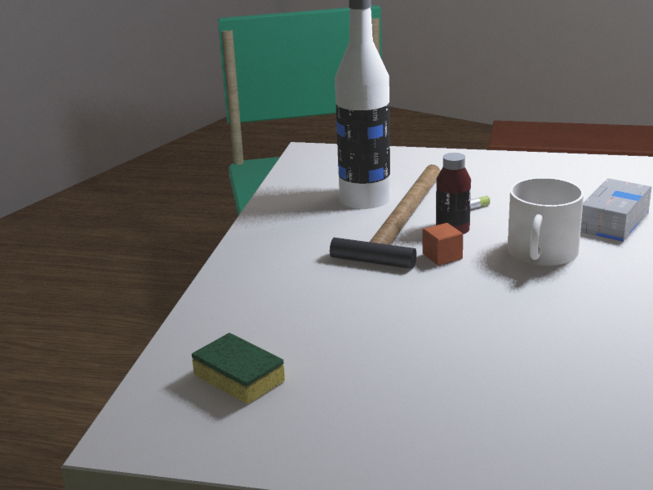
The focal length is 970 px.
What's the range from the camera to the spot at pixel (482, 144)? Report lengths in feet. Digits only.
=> 12.9
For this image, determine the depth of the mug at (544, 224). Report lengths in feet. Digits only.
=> 4.0
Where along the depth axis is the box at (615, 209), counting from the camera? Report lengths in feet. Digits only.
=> 4.2
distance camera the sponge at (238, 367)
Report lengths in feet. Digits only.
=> 3.3
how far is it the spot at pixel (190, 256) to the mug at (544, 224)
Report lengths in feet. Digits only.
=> 6.8
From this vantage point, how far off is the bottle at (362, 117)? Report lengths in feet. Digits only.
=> 4.4
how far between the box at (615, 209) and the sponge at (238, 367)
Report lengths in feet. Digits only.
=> 1.9
